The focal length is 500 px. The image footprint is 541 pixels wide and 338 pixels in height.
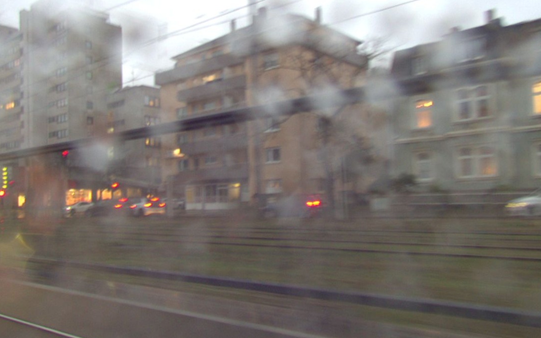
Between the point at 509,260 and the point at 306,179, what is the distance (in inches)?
1450

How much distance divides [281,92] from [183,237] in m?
32.3

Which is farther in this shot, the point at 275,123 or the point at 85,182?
the point at 85,182

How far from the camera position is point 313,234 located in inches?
492

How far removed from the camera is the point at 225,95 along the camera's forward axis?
164 ft

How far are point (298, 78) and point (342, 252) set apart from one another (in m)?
36.2

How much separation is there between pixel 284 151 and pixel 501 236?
33246 mm

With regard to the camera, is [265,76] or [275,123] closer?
[275,123]

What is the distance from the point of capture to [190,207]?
53216 mm

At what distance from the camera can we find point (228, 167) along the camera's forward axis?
156 ft

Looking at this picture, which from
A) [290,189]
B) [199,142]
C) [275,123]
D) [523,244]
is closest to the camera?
[523,244]

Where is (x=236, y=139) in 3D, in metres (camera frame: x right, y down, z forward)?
(-3.23, -2.64, 46.88)

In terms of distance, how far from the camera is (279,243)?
33.9ft

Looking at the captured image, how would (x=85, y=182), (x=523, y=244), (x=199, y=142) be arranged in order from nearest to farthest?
(x=523, y=244)
(x=199, y=142)
(x=85, y=182)

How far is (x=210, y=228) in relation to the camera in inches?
666

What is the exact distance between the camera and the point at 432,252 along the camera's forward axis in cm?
797

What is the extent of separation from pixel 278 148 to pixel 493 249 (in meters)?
36.2

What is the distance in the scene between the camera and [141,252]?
925cm

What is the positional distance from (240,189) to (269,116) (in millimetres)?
7954

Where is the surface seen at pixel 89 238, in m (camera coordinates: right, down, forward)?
(-4.90, 1.82, 13.17)

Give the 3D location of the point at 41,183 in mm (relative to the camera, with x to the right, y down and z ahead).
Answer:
(-31676, 1869, 66679)

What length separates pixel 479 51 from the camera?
1900mm

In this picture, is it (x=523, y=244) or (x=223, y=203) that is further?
(x=223, y=203)
